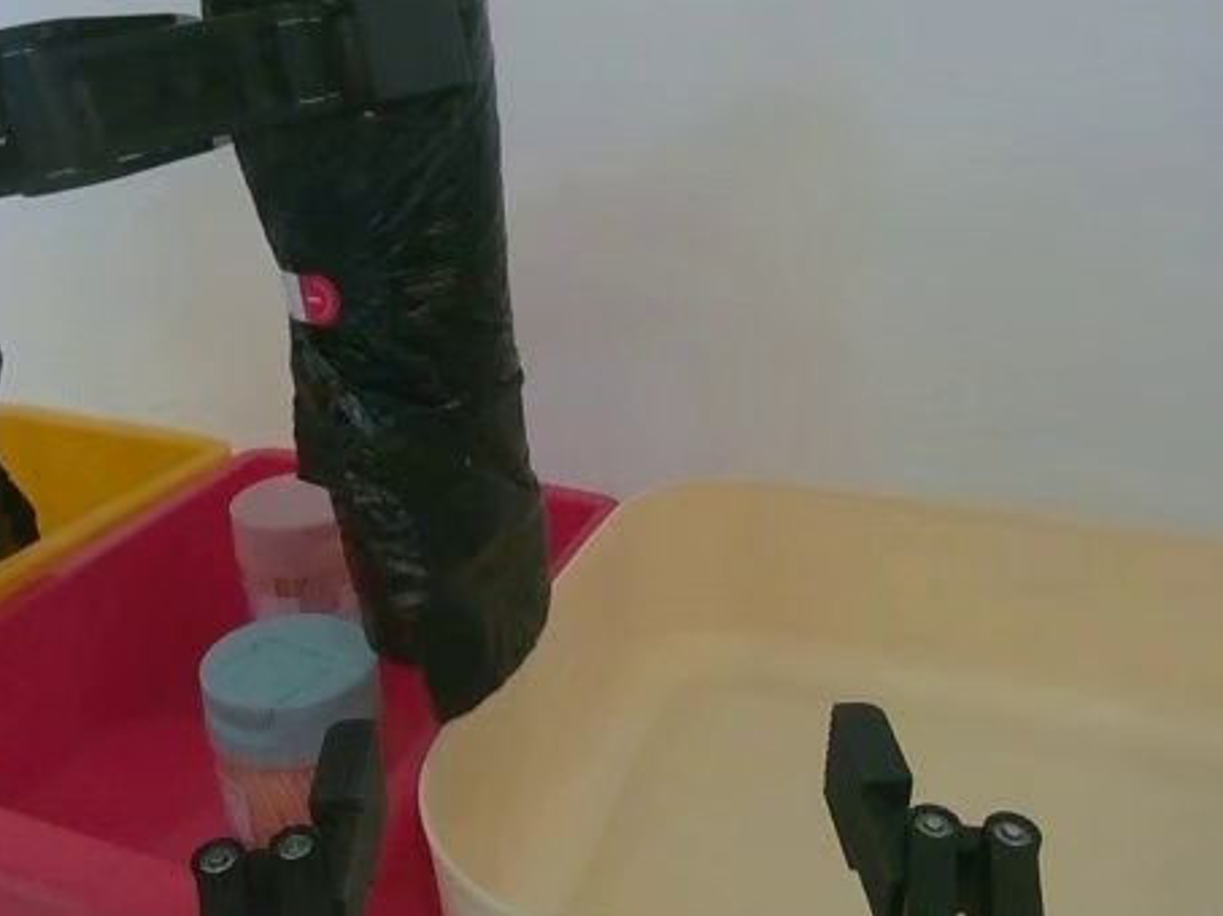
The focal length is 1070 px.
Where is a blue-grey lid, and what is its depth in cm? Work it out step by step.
Position in the image: (279, 676)
Opposite edges: (203, 706), (376, 677)
Size in pixels = √((376 − 203)² + (706 − 677)²) = 175 px
Real size ≈ 4.7 cm
Distance = focal length × real size ÷ size in pixels = 1070 × 4.7 ÷ 175 = 28.7 cm
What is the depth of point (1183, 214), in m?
0.406
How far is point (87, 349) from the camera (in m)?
0.616
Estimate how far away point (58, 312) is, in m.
0.613
